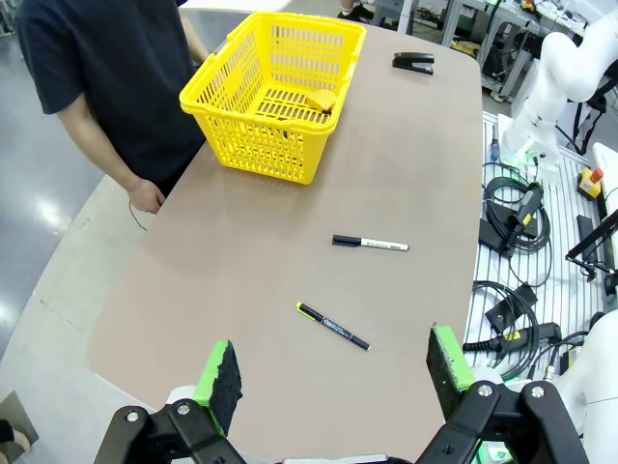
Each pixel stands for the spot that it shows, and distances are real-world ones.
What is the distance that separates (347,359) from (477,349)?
332 millimetres

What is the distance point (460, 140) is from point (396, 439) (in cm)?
64.9

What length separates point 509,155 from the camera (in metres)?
0.916

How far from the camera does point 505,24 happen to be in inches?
81.30

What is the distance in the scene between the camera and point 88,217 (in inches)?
65.06

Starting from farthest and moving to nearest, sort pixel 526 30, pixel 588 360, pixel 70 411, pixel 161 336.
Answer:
pixel 526 30 > pixel 70 411 > pixel 161 336 > pixel 588 360

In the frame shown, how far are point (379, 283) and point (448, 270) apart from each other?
0.133 metres

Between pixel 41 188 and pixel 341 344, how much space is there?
2.189m

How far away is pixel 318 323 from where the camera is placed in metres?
0.543

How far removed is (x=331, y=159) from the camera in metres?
0.702

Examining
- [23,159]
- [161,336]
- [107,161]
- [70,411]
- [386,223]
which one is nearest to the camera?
[161,336]

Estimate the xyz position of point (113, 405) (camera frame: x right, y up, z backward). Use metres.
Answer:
(-0.833, -0.723, -1.211)

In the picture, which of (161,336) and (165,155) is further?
(165,155)

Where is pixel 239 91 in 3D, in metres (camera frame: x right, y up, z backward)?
(-0.144, 0.306, -0.688)

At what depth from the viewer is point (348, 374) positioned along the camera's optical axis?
1.657 feet

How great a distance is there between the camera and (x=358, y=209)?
64.7cm

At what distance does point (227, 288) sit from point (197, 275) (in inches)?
2.31

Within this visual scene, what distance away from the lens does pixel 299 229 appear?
0.622 meters

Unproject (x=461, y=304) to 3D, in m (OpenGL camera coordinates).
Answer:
(0.267, -0.118, -0.563)

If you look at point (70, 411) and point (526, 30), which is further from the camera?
point (526, 30)

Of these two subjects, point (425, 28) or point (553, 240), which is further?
point (425, 28)

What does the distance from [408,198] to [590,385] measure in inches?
18.64

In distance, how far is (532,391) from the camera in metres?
0.085
